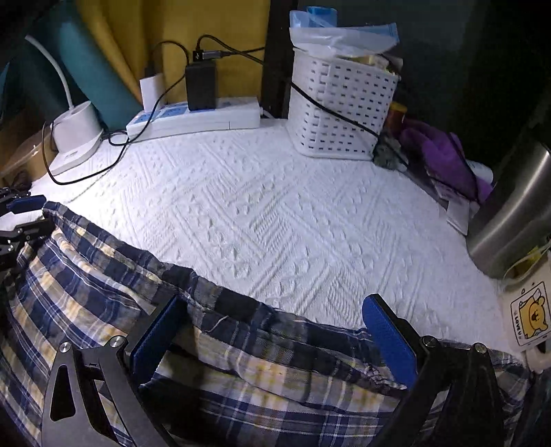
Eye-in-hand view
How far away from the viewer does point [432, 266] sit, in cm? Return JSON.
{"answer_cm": 15.0}
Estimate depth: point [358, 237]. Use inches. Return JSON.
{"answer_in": 6.4}
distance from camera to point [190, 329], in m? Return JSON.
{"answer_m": 0.096}
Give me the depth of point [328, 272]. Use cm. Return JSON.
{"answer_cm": 14.3}
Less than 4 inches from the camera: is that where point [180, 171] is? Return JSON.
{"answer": false}
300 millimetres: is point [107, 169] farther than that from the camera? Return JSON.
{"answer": false}
